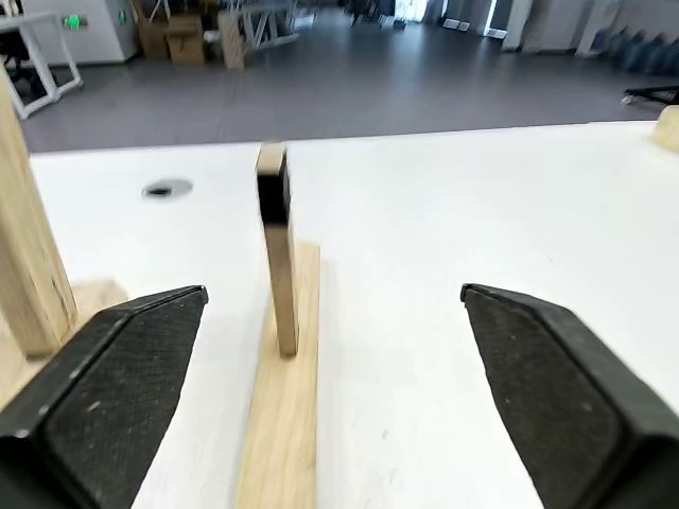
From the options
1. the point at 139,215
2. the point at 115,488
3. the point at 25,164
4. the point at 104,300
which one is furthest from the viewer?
the point at 139,215

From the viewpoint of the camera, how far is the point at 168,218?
340 millimetres

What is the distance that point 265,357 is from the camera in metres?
0.200

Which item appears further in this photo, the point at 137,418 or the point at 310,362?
the point at 310,362

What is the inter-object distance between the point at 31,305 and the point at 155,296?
14.5cm

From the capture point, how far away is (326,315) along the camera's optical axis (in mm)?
246

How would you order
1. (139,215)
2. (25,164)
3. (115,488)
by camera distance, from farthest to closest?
(139,215)
(25,164)
(115,488)

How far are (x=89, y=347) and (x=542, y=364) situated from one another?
8.7 centimetres

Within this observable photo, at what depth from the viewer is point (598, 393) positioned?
0.050 metres

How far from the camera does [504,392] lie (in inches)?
3.05

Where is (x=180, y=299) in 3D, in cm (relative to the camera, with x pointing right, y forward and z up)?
(-4.3, 8.9, -0.7)

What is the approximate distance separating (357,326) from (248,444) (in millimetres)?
107

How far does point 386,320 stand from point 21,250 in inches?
8.56

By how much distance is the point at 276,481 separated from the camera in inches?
6.02

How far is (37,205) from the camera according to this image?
16.9 cm

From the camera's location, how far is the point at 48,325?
18.5cm

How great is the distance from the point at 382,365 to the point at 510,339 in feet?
0.482

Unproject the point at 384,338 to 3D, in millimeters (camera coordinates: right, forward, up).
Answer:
(34, 231, -47)

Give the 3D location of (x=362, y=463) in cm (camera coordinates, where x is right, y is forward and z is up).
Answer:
(1.3, 17.0, -10.1)

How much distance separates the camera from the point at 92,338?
62 millimetres

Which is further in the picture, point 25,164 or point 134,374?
point 25,164

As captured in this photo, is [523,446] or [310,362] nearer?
[523,446]

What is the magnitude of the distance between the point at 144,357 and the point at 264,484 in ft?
0.378
